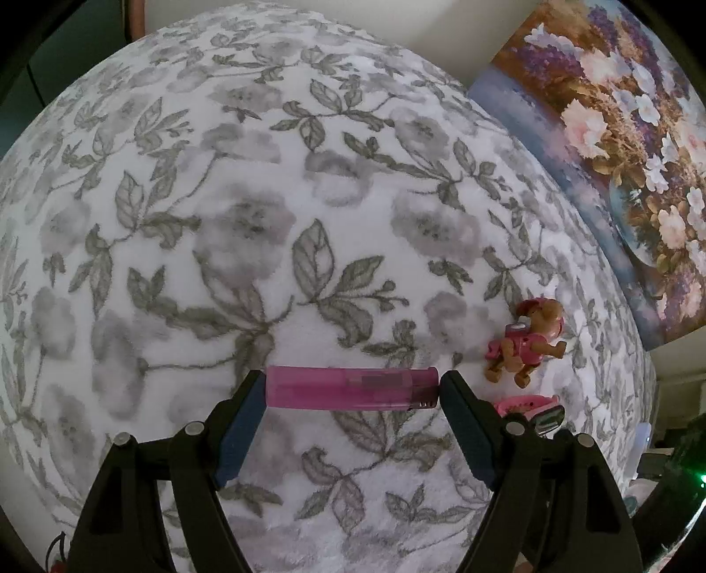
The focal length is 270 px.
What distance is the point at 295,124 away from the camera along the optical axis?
18.3cm

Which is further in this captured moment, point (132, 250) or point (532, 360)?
point (532, 360)

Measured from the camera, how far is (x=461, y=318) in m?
0.181

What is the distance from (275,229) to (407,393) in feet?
0.396

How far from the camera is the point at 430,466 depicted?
0.498 ft

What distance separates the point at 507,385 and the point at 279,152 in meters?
0.247

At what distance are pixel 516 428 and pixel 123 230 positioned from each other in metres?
0.236

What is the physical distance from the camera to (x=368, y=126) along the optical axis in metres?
0.203

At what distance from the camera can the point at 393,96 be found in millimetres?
226

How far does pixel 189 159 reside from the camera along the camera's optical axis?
0.153m

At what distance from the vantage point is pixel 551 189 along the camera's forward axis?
26.9 centimetres

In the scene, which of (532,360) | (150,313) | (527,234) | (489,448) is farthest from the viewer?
(527,234)

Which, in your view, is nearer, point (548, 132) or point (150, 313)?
point (150, 313)

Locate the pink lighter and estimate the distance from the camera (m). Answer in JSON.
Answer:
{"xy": [351, 388], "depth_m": 0.116}

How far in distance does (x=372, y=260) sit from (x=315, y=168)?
80 millimetres

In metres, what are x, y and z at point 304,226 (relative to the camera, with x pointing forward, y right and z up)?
(0.165, -0.030, 0.048)

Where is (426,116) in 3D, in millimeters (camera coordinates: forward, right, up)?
(229, 78, 197)

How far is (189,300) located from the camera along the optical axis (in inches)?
5.40
